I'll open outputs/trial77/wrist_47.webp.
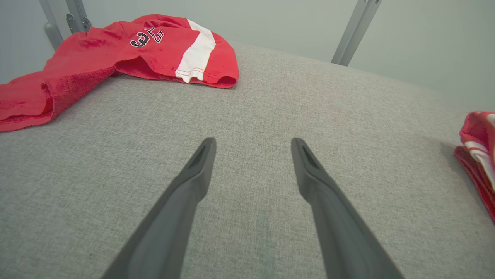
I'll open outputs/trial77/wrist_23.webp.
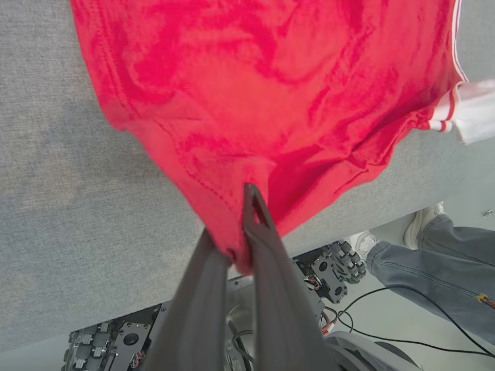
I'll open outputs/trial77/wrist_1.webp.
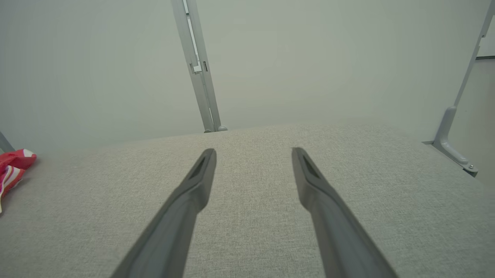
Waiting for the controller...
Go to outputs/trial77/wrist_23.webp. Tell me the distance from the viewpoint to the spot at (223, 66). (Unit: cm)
17.9cm

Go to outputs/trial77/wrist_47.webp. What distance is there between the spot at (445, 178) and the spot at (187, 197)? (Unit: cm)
26.2cm

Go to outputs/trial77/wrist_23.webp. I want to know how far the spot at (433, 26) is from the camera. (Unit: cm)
27.2cm

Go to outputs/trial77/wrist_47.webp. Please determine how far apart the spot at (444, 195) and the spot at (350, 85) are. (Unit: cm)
19.3cm

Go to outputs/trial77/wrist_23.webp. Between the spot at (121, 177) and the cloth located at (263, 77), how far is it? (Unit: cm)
13.0cm

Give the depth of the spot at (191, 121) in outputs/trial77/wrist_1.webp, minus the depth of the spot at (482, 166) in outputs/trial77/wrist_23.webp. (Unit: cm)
33.9cm

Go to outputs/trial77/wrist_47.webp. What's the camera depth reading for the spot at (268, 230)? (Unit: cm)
14.0cm

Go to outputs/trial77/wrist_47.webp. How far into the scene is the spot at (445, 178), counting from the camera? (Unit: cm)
19.1cm

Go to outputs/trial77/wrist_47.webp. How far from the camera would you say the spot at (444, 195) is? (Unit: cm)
17.6cm

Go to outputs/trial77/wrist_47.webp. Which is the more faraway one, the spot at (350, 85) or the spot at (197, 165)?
The spot at (350, 85)

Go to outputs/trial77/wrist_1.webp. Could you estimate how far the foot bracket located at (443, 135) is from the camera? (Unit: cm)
78.1cm

